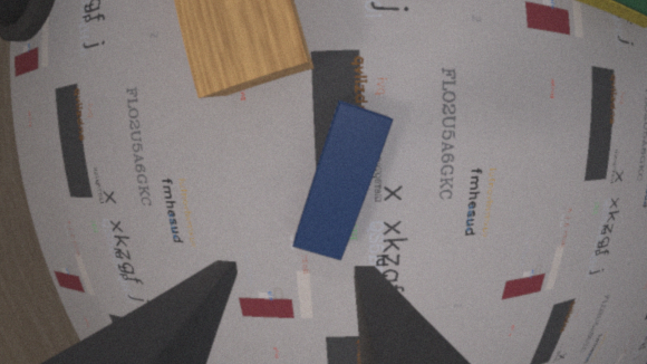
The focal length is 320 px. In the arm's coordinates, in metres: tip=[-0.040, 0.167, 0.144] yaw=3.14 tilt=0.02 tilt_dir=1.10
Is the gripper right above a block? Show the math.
Block: at (341, 180)
Spot straight below the gripper: (311, 192)
Gap right in the image ≈ 0.017 m
Gap up in the image ≈ 0.008 m
Image right, in the arm's axes = (cos(yaw), sin(yaw)) = (cos(3.14), sin(3.14)) = (-1.000, 0.002)
Image up, in the arm's axes = (-sin(yaw), cos(yaw)) = (-0.002, -1.000)
Move = gap right × image right + gap up × image up = 0.017 × (-1.000, 0.002) + 0.008 × (-0.002, -1.000) = (-0.017, -0.008) m
New position = tip + move = (-0.040, 0.167) + (-0.017, -0.008) = (-0.057, 0.159) m
Length of the move = √((-0.017)² + (-0.008)²) = 0.019 m
Lined up (within 0.02 m)? 0.019 < 0.02, so yes
